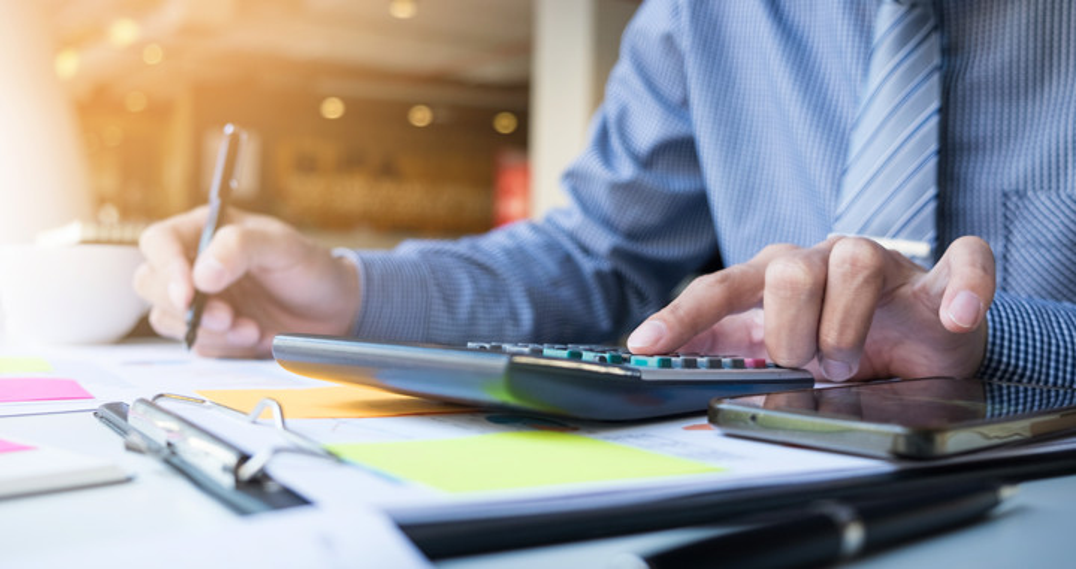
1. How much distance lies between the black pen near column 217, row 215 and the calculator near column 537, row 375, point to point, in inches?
14.7 inches
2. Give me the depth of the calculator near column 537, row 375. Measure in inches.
17.1 inches
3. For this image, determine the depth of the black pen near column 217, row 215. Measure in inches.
29.9 inches
